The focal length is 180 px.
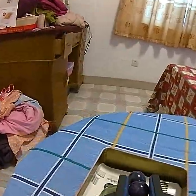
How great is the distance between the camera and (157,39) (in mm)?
1995

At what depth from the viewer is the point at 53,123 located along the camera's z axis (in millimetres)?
1305

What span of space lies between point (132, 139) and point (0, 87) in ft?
3.969

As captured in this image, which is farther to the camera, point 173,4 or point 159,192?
point 173,4

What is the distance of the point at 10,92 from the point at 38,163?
37.71 inches

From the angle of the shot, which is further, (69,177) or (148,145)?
(148,145)

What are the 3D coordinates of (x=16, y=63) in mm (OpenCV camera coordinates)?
(-582, -262, 1136)

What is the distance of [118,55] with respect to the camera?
7.287 feet

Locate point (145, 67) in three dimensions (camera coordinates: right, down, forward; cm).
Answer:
(60.9, -41.7, 224.9)

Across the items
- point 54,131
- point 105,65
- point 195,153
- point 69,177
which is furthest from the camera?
point 105,65

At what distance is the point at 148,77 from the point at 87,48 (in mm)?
907

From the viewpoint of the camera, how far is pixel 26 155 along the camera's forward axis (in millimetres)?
309

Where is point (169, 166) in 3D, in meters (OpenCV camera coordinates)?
(0.114, 0.109, 0.249)

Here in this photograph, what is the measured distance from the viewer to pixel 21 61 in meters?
1.129

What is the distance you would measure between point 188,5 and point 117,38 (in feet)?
3.240

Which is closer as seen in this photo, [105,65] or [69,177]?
[69,177]

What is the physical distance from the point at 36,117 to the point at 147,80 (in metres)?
1.654

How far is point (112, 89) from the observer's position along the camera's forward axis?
2278mm

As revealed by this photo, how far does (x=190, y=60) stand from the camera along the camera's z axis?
210.4cm

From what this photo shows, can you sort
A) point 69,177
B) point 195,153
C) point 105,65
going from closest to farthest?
point 69,177
point 195,153
point 105,65

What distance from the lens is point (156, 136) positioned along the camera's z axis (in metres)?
0.381

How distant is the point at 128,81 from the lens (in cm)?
234.8

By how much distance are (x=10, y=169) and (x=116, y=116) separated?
928 mm
